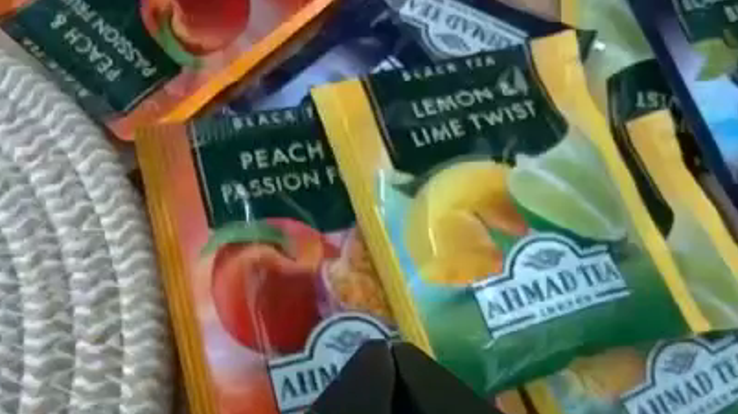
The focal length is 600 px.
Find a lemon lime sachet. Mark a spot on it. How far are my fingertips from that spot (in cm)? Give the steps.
Where the fingertips would meet: at (399, 373), depth ≈ 11.0 cm
Lemon lime sachet: at (527, 267), depth ≈ 12.4 cm
Forward = object depth − fingertip depth = 12.4 − 11.0 = 1.4 cm
Right of the fingertips ≈ 2.8 cm
Down from the fingertips ≈ -1.9 cm
Total distance = √(forward² + right² + down²) = √(1.4² + 2.8² + (-1.9)²) = 3.7 cm
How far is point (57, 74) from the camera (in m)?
0.144
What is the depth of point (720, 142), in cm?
14.3
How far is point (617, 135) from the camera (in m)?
0.143
